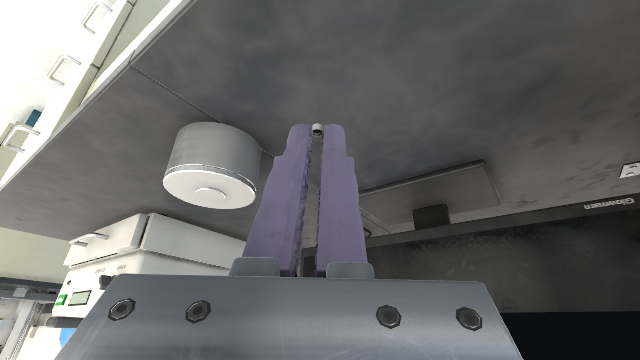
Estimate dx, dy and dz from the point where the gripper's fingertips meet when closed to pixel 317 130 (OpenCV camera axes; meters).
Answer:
(0.000, -0.004, -0.004)

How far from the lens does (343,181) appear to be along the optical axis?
11.2 centimetres

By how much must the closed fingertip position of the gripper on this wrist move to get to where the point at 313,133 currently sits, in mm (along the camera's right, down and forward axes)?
(-2, -2, -2)

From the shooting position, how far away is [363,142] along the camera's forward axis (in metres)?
0.377

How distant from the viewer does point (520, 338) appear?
35.1cm

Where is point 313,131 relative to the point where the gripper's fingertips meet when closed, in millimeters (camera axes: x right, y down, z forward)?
(-2, -3, -1)

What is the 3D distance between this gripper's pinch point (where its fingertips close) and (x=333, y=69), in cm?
13.5

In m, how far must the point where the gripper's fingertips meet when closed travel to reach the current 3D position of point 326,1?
0.122

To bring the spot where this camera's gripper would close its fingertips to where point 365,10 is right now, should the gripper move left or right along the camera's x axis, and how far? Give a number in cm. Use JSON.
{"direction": "right", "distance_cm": 3.6}

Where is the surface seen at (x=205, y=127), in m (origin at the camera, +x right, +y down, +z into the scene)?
(-0.135, -0.062, 0.344)

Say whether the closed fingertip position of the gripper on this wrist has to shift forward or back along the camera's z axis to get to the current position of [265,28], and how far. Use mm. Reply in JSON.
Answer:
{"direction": "forward", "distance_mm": 73}

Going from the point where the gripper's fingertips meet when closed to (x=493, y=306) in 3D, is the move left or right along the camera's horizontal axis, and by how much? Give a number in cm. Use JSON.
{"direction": "right", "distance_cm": 3.6}

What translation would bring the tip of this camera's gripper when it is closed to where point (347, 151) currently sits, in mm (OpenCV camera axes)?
(39, -15, 230)

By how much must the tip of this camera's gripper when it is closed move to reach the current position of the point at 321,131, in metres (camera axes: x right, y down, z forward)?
(0.002, -0.003, -0.001)

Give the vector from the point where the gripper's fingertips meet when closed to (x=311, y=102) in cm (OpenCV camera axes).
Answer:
(-0.8, -6.0, 14.8)

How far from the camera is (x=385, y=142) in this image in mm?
376

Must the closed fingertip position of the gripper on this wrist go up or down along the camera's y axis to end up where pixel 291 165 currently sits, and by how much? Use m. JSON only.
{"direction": "down", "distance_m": 0.018}
